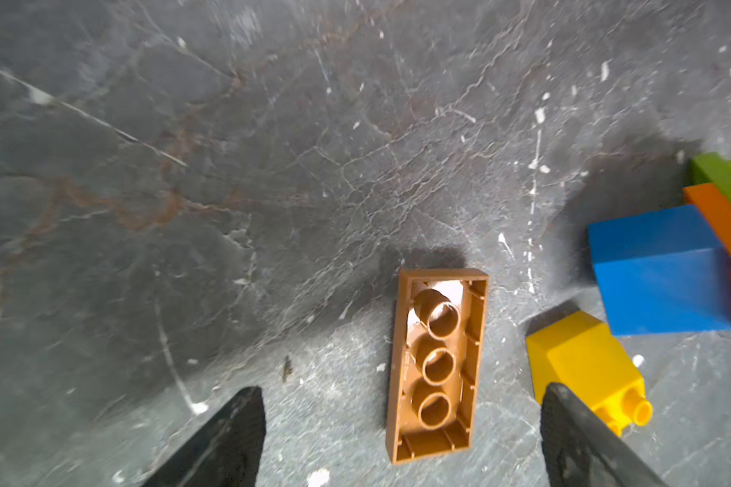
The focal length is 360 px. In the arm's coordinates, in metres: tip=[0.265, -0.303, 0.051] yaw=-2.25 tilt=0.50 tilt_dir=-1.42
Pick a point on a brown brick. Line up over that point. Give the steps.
Brown brick: at (436, 365)
Spot straight below the gripper: (368, 351)
Gap right in the picture ≈ 0.024 m
Gap up in the picture ≈ -0.005 m
Picture right, in the arm's axes = (cos(yaw), sin(yaw)) = (cos(-2.25), sin(-2.25)) = (-0.628, -0.778)
Picture up, in the arm's axes = (-sin(yaw), cos(yaw)) = (0.778, -0.628)
Move = gap right × picture right + gap up × picture up = 0.024 × (-0.628, -0.778) + (-0.005) × (0.778, -0.628) = (-0.019, -0.016) m
Target = tip + move = (0.265, -0.303) + (-0.019, -0.016) = (0.246, -0.319) m
Distance to move = √((-0.019)² + (-0.016)²) = 0.025 m
Already lined up (within 0.02 m)? 0.025 ≥ 0.02, so no
